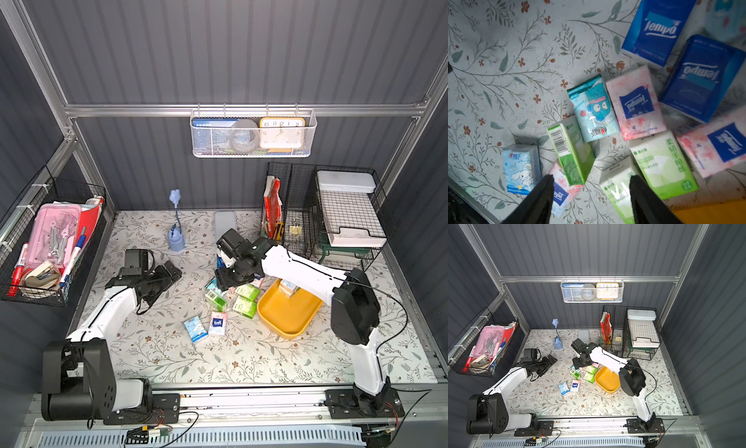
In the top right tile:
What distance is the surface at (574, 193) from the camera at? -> 18.9 centimetres
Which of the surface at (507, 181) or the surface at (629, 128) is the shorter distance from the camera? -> the surface at (629, 128)
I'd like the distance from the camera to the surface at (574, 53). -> 18.9 centimetres
